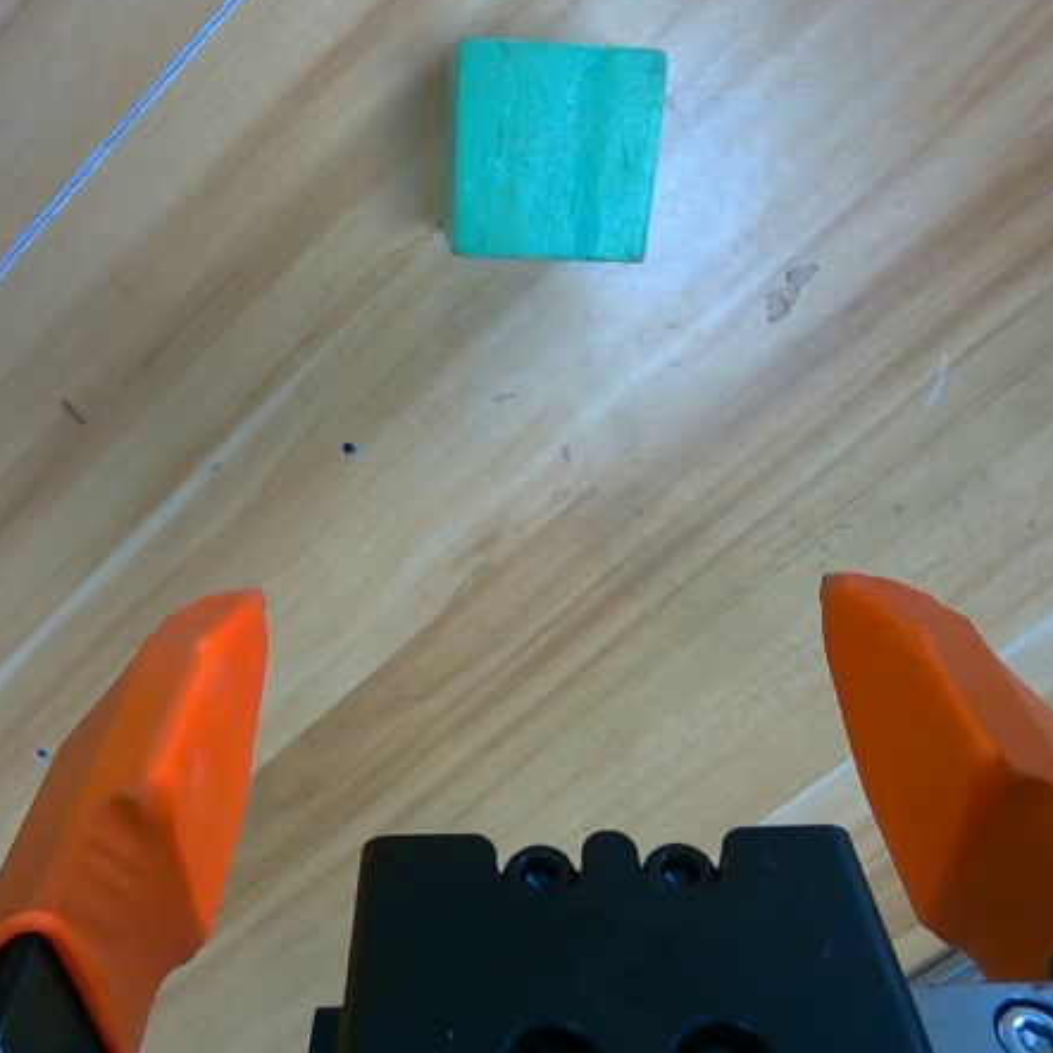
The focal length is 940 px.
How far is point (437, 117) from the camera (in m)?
0.217
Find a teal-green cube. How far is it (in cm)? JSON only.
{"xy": [556, 122], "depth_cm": 18.2}
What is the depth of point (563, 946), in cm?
7.1
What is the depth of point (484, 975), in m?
0.069
